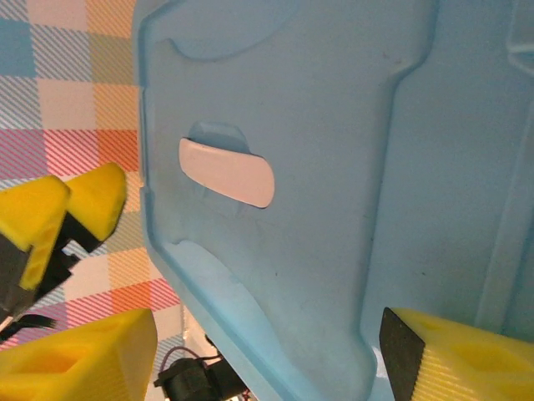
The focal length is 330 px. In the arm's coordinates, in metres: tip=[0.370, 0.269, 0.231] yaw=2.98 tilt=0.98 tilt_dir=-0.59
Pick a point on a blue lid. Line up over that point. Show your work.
Blue lid: at (386, 112)
Going straight down, the gripper lands at: (362, 291)
Error right in the picture ≈ 0.010 m
Error up in the picture ≈ 0.060 m
Picture right, in the arm's axes = (cos(yaw), sin(yaw)) = (cos(2.98), sin(2.98)) = (-0.987, 0.161)
Picture up, in the arm's axes = (-sin(yaw), cos(yaw)) = (-0.161, -0.987)
Move = error right · picture right + error up · picture up = 0.010 · (-0.987, 0.161) + 0.060 · (-0.161, -0.987) = (-0.020, -0.058) m
New position = tip + move = (0.370, 0.269) + (-0.020, -0.058) = (0.350, 0.211) m
Distance to move = √((-0.020)² + (-0.058)²) = 0.061 m
Lined up before moving (within 0.02 m)? 0.061 ≥ 0.02, so no
